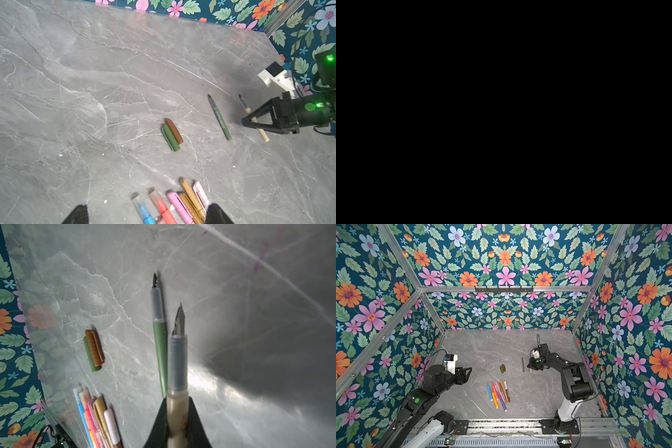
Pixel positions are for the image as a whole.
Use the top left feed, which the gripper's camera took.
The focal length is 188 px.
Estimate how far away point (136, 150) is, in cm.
36.6
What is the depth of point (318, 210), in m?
0.443
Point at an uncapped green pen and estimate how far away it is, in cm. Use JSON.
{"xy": [220, 118], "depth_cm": 46.7}
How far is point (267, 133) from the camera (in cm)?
51.1
